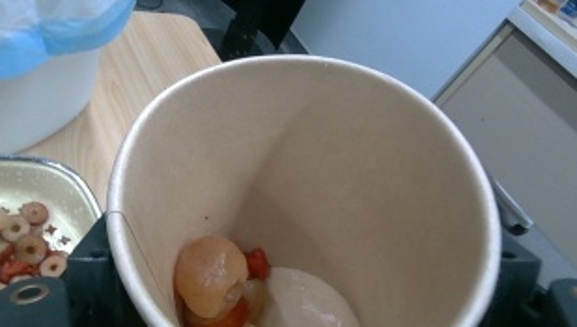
**Question:** Does the camera see the spot at (434,176) from a shorter distance than the spot at (301,30)?
**Answer:** yes

**Question:** Need depth of the spot at (105,156) from the camera. Answer in inches.
**Answer:** 16.6 in

**Question:** which is nearer, the spot at (260,146) or the spot at (195,66)
**Answer:** the spot at (260,146)

**Question:** So how far away from us is the spot at (555,217) in this picture in inches?
**Answer:** 50.5 in

**Question:** Range to the spot at (228,85) in inches?
**Answer:** 3.8 in

**Question:** how far away is the spot at (434,176) from the spot at (301,30)
Answer in inches.
**Answer:** 76.7 in

